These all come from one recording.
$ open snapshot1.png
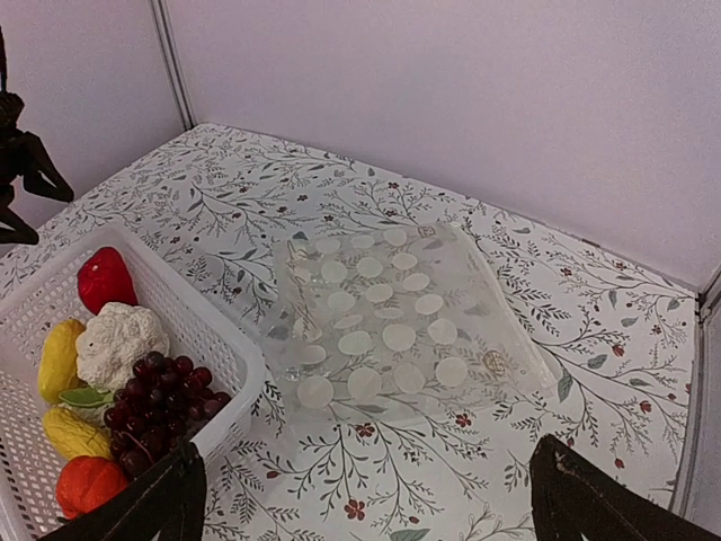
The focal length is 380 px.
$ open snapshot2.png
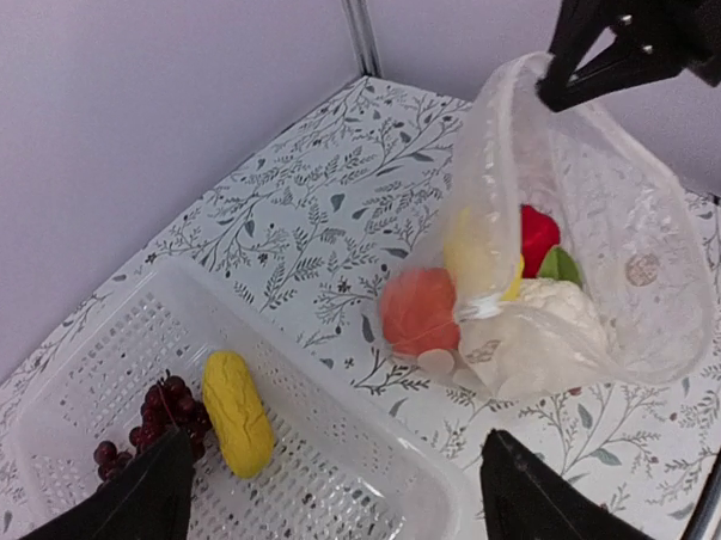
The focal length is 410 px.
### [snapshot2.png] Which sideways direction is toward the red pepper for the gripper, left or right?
right

